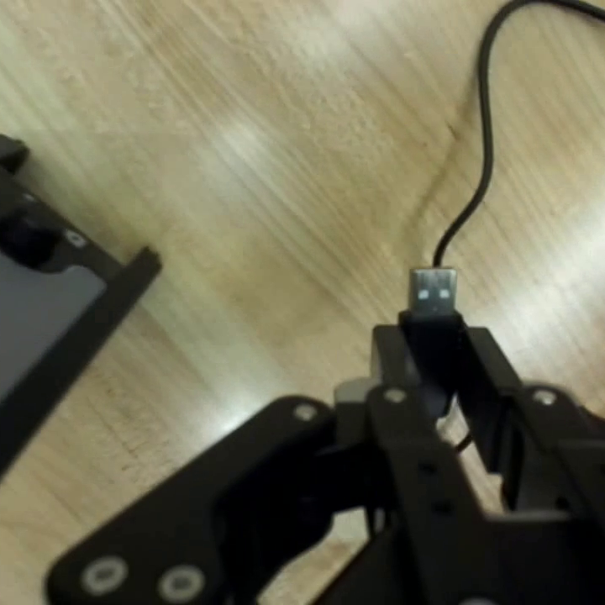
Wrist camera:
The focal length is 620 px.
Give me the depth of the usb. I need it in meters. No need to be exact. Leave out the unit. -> 0.17
